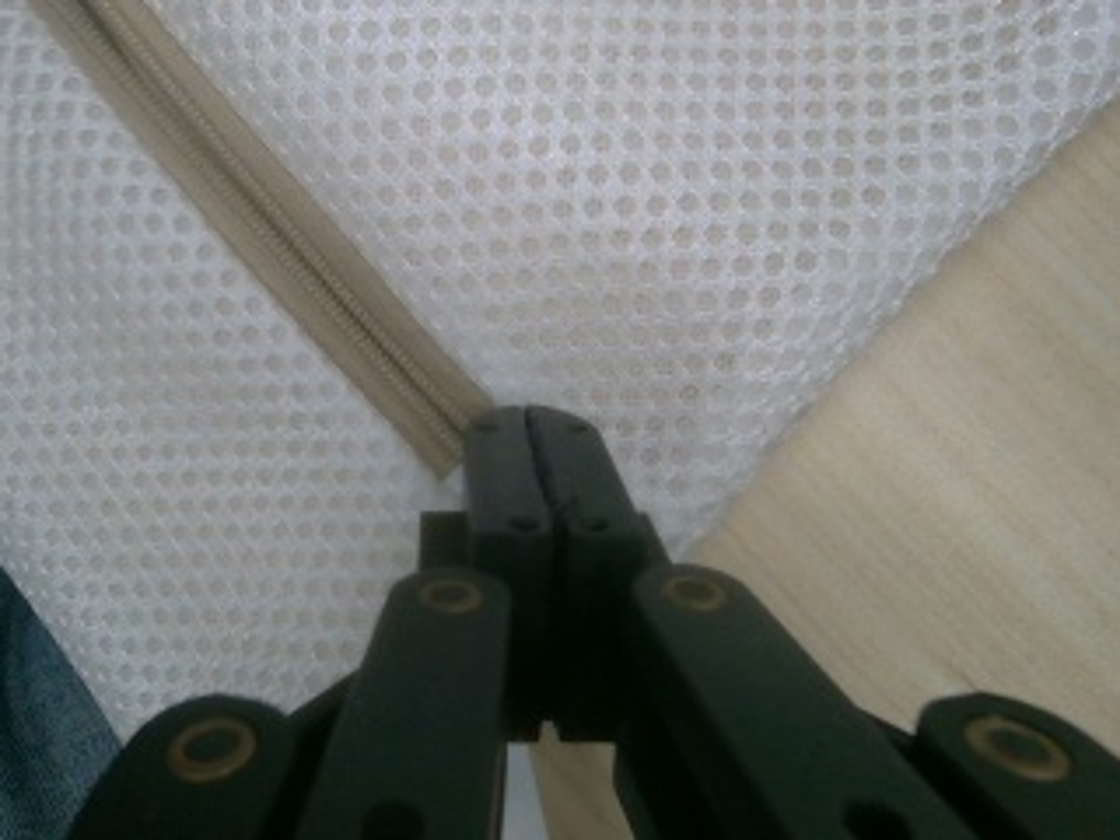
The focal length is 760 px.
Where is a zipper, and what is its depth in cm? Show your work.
Location: (292, 246)
Edge pixels: (230, 244), (299, 184)
Size in pixels = sqrt((299 - 230)^2 + (244 - 184)^2) = 91 px
True size ≈ 1.2 cm
Depth = focal length * true size / size in pixels = 760 * 1.2 / 91 = 10.0 cm
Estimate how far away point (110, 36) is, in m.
0.103
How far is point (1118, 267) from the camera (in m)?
0.099
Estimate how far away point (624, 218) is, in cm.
9.3
